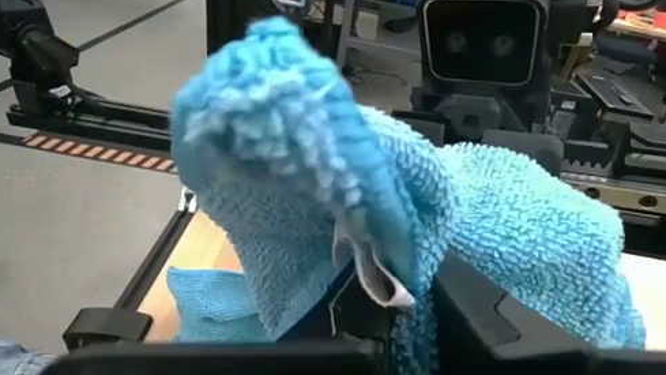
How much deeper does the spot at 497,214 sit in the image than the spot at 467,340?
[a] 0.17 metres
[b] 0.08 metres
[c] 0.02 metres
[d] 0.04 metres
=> [d]
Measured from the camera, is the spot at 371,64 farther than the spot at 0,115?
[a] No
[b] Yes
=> [b]
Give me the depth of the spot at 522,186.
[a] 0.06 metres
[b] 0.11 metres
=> [b]
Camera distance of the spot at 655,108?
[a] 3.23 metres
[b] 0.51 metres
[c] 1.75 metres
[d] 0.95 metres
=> [a]
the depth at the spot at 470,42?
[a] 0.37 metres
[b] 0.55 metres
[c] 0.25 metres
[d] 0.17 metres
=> [d]
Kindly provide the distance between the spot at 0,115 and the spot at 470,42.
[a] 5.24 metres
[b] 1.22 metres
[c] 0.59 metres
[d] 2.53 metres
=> [d]
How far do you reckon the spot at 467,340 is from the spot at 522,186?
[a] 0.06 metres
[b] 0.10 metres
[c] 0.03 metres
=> [a]
